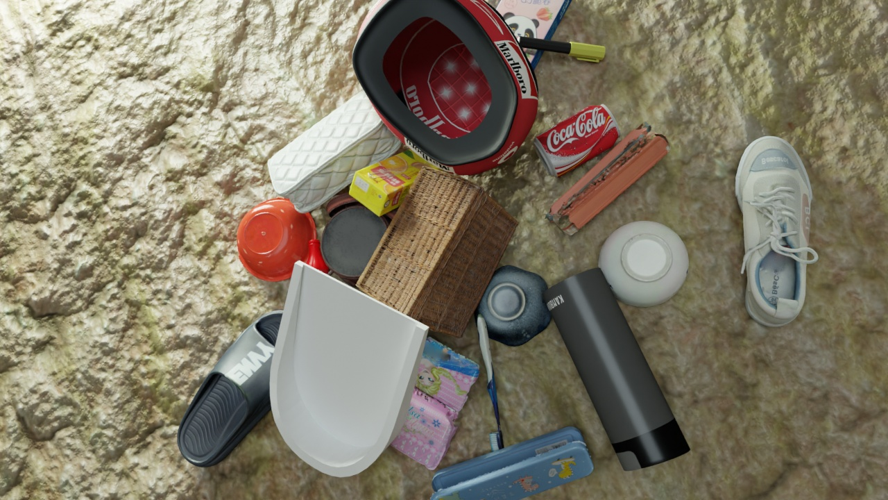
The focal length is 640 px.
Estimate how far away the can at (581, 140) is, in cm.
86.2
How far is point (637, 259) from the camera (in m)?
0.78
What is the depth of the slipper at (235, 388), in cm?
89.9
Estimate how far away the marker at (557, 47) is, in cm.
89.3
